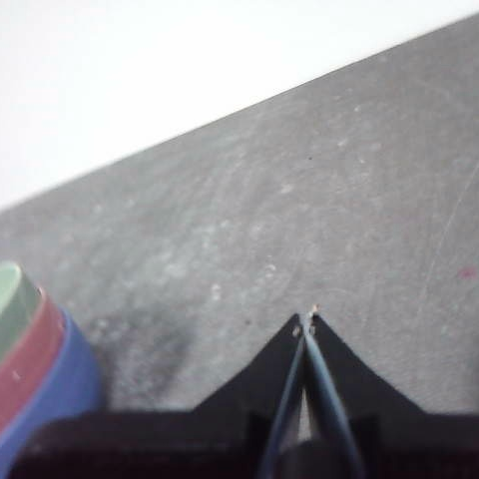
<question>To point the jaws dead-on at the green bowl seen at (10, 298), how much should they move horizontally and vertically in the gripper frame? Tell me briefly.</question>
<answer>Shift 167 mm left and 52 mm down.</answer>
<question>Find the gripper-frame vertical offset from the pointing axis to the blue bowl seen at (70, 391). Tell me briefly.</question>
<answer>Moving 105 mm down aligns it.</answer>
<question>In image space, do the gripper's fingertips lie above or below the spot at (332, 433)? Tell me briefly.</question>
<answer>In the image, the gripper's fingertips are above the spot at (332, 433).</answer>
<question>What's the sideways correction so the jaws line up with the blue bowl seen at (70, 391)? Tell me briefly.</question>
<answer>About 136 mm left, I think.</answer>
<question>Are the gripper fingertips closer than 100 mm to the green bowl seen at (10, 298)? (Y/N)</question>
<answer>N</answer>
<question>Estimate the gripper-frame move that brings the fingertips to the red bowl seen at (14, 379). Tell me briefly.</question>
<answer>You'd move 151 mm left, 81 mm down and 77 mm forward.</answer>
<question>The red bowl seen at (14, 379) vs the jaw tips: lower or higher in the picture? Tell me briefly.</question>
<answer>In the picture, the red bowl seen at (14, 379) appears lower than the jaw tips.</answer>
